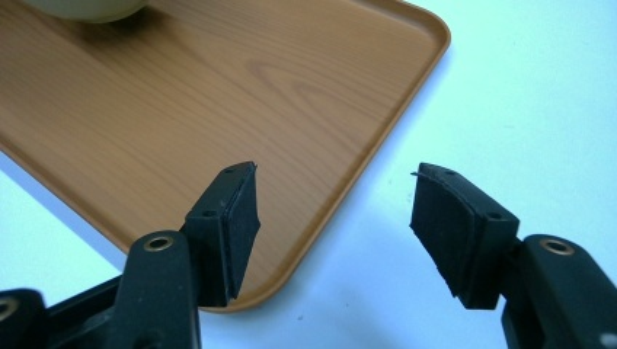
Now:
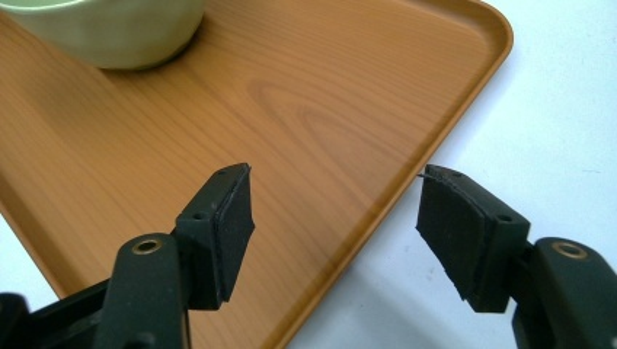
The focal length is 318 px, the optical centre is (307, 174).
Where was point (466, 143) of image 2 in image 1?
[423, 108]
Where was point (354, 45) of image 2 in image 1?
[331, 37]
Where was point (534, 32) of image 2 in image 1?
[463, 35]
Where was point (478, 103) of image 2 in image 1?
[429, 82]
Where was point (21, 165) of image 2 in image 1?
[19, 128]
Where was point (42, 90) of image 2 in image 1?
[33, 63]
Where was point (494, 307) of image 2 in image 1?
on the gripper
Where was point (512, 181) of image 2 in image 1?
[458, 133]
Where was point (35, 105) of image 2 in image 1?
[27, 75]
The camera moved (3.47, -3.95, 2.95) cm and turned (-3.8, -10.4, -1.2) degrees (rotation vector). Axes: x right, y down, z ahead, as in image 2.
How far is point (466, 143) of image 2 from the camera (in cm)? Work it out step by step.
Same point in image 1: (423, 108)
Lens distortion: small
With the camera's turn undone = (423, 108) rotated by (3.8, 10.4, 1.2) degrees = (498, 82)
Parallax in y = 82 − 143 = -61 px
Pixels from centre = 82 − 174 = -92 px
Depth = (focal length × move down − pixels from centre × move ahead) ÷ parallax = (318 × (-3.95) − (-92) × 2.95) ÷ (-61) = (-1256.1 − (-271.4)) ÷ (-61) = -984.7 ÷ (-61) = 16.1 cm
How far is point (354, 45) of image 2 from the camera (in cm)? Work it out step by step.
Same point in image 1: (331, 37)
Lens distortion: small
With the camera's turn undone = (331, 37) rotated by (3.8, 10.4, 1.2) degrees = (396, 7)
Parallax in x = 396 − 354 = 42 px
Pixels from centre = 396 − 307 = 89 px
Depth = (focal length × move right − pixels from centre × move ahead) ÷ parallax = (318 × 3.47 − 89 × 2.95) ÷ 42 = (1103.46 − 262.55) ÷ 42 = 840.91 ÷ 42 = 20.0 cm
